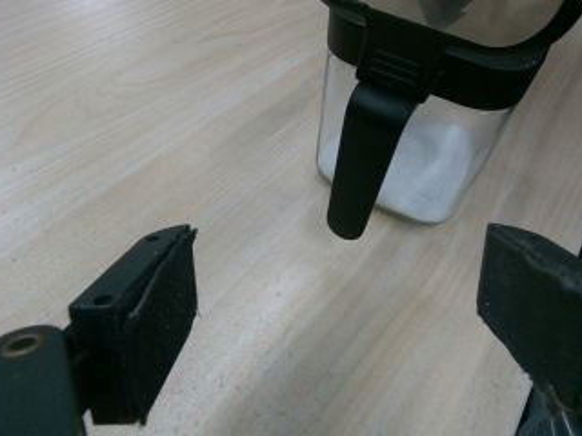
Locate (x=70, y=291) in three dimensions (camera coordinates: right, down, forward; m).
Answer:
(-0.086, 0.029, 0.156)

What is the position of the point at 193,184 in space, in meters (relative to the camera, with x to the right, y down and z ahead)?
(-0.047, -0.016, 0.193)

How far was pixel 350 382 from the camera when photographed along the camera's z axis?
0.452ft

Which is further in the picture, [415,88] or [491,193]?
[491,193]

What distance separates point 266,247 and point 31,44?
22.3 centimetres

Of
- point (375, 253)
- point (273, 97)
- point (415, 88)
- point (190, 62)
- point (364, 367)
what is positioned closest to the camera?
point (415, 88)

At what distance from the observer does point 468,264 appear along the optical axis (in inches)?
6.68

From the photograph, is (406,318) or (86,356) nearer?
(86,356)

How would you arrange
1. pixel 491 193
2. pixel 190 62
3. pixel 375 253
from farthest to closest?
pixel 190 62, pixel 491 193, pixel 375 253

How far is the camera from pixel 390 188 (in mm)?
170

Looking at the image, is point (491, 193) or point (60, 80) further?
point (60, 80)

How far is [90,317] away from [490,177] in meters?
0.200

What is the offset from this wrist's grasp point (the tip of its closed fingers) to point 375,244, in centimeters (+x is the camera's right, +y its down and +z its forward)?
(2.3, 0.4, 6.2)

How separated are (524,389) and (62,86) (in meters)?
0.278

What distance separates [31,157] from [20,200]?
0.029m

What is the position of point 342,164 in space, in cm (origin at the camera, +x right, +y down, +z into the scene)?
(1.8, -1.8, 13.4)

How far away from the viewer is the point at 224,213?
0.600 ft

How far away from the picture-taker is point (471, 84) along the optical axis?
0.121 m

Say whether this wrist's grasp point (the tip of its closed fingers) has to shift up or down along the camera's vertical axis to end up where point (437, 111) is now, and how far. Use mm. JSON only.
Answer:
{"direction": "up", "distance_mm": 45}

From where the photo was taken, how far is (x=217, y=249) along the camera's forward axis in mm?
171

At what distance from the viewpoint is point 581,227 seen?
0.184 m

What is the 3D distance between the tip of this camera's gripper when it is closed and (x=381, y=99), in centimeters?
4.6

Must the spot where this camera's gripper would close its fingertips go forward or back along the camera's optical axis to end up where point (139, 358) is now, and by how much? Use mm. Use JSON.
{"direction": "back", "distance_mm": 44}

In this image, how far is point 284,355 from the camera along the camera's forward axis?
0.143 m

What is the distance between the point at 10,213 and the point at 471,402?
0.667 ft

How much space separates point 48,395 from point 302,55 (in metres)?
0.261

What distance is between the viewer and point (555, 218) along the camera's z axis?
188 mm
